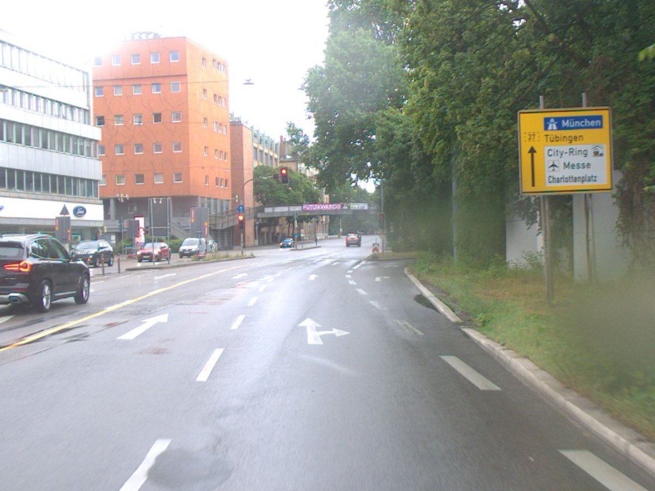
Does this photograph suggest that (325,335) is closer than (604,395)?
No

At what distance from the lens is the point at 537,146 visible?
16077 millimetres

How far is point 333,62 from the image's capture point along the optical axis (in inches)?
2955

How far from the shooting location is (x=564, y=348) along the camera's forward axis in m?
11.2

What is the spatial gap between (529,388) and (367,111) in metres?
67.2

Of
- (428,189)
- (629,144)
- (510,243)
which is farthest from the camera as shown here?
(428,189)

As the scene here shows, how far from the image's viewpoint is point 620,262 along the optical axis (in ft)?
72.4

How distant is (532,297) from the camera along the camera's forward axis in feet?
59.5

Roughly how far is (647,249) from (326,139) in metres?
60.6

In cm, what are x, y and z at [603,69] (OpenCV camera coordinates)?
(579, -351, 1823)

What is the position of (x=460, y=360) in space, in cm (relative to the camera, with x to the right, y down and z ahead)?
(183, 151, 1206)

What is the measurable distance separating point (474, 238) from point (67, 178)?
48834 mm

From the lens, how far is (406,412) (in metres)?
8.28

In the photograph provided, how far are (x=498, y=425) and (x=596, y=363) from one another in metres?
1.50

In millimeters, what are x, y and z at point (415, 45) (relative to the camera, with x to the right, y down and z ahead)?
(2069, -4458, 20534)

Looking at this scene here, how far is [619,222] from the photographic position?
22059mm

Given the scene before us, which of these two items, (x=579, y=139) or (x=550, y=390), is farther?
(x=579, y=139)

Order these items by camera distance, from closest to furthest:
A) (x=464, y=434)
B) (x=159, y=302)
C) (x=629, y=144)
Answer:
1. (x=464, y=434)
2. (x=629, y=144)
3. (x=159, y=302)

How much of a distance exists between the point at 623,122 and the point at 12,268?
12.8 m

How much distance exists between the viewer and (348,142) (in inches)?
3115

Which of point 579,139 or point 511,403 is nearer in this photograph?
point 511,403

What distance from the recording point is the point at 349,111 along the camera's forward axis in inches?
2911

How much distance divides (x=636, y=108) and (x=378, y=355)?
8565 mm
